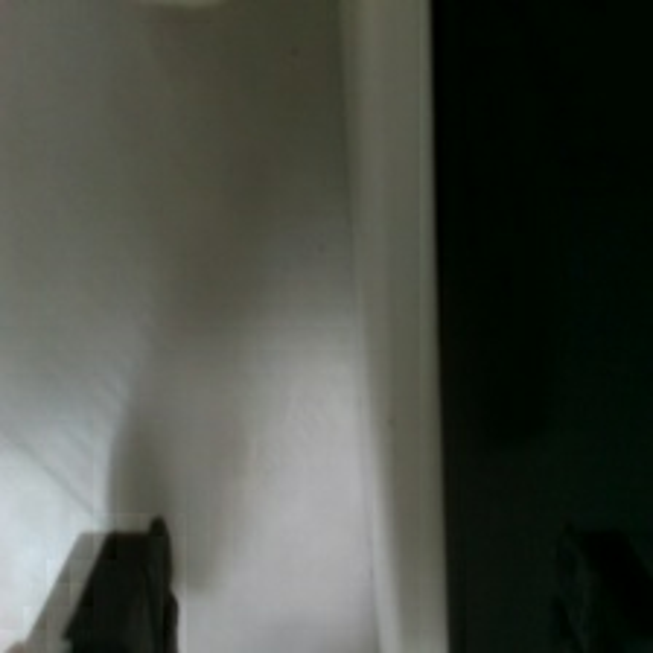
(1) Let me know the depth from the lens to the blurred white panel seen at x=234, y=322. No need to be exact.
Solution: Somewhere near 9cm.
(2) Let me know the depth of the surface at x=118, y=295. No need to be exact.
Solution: Somewhere near 9cm.
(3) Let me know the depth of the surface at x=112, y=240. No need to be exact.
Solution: Somewhere near 9cm.
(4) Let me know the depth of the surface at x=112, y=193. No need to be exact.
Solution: Somewhere near 9cm.
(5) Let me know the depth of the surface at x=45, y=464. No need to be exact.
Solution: Somewhere near 10cm.
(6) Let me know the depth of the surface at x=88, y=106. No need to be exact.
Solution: Somewhere near 8cm.
